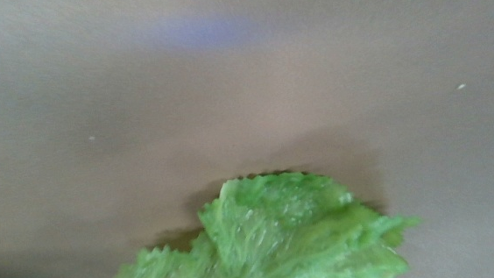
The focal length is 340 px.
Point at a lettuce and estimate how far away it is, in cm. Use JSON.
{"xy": [307, 254], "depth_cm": 16.2}
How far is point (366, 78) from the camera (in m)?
0.137
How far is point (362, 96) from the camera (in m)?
0.141
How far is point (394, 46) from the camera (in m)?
0.131
